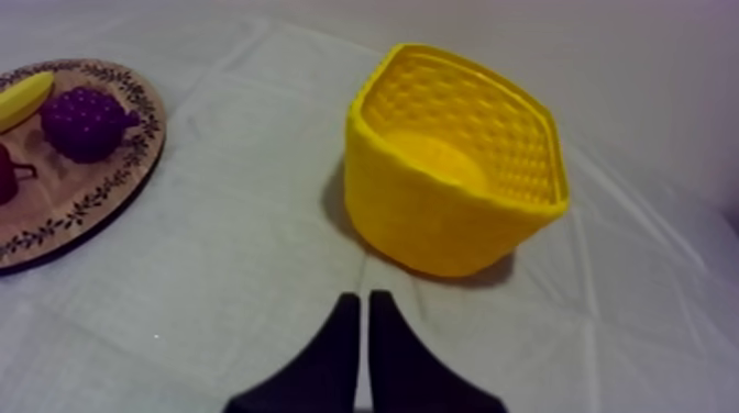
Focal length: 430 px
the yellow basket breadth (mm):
160
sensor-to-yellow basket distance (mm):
462
